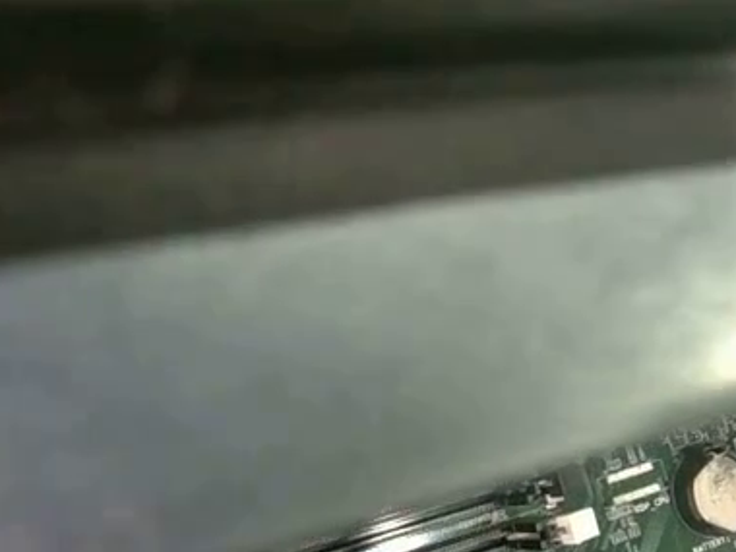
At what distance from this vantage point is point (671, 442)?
0.209 m

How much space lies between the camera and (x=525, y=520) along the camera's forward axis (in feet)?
0.582

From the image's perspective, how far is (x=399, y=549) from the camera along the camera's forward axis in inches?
6.70

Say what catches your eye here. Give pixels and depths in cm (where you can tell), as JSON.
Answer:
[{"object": "round silver coin-cell battery", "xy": [717, 492], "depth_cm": 20.2}, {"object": "blurred grey case wall", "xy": [186, 372]}]

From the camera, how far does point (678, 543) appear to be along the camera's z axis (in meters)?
0.200

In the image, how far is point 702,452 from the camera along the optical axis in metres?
0.205

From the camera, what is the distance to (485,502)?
0.591ft

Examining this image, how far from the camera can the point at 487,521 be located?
179mm
